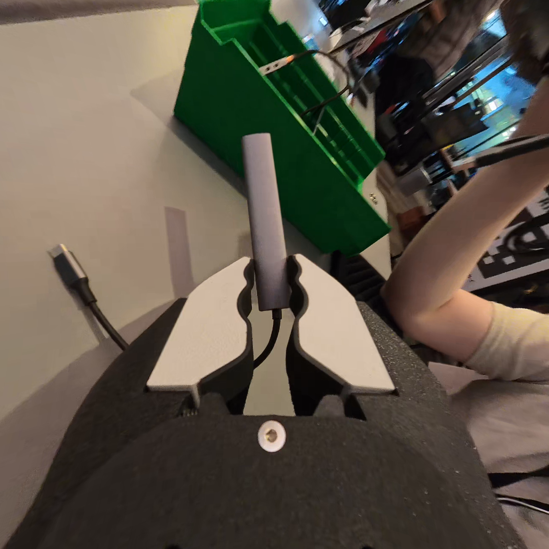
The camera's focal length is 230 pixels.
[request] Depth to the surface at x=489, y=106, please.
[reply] 474.3 cm.
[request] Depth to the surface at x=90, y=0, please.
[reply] 24.2 cm.
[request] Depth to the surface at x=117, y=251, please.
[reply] 17.2 cm.
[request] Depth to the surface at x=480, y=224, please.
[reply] 26.6 cm.
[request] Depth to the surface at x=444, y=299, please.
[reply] 33.1 cm.
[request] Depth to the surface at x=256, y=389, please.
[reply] 20.4 cm.
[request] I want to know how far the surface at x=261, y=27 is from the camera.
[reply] 32.3 cm.
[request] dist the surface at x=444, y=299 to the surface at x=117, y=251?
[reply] 39.8 cm.
